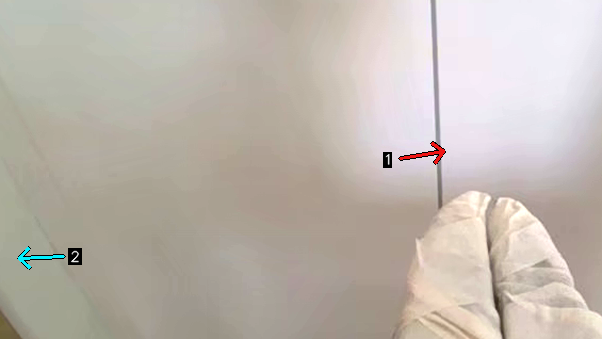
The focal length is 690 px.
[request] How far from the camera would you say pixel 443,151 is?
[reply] 738 mm.
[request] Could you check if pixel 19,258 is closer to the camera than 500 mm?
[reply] No.
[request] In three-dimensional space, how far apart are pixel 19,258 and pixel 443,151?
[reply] 515 mm.
